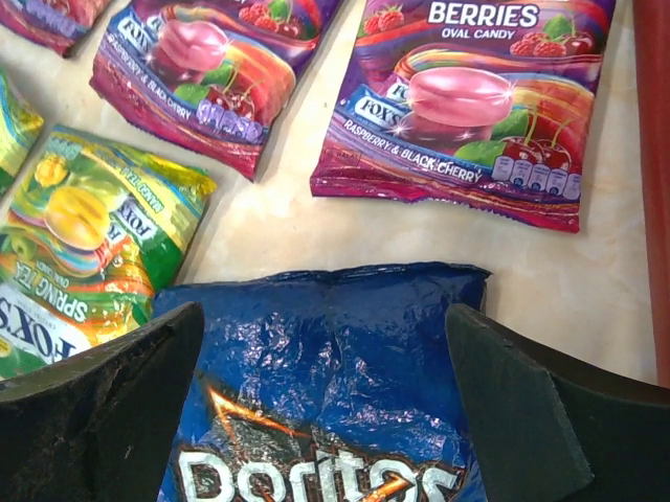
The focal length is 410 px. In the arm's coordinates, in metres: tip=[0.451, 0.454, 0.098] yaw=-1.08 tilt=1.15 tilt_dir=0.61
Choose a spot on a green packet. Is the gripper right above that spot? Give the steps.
Green packet: pixel (98, 227)
Going straight down, the gripper lands at: (347, 320)
Gap right in the picture ≈ -0.142 m
Gap up in the picture ≈ 0.053 m
Picture right, in the arm's axes = (cos(yaw), sin(yaw)) = (cos(-1.08), sin(-1.08)) = (0.471, -0.882)
Picture up, in the arm's axes = (-sin(yaw), cos(yaw)) = (0.882, 0.471)
Move = gap right · picture right + gap up · picture up = -0.142 · (0.471, -0.882) + 0.053 · (0.882, 0.471) = (-0.020, 0.150) m
New position = tip + move = (0.451, 0.454) + (-0.020, 0.150) = (0.431, 0.604) m
Length of the move = √((-0.020)² + 0.150²) = 0.151 m
Lined up (within 0.02 m)? 0.151 ≥ 0.02, so no
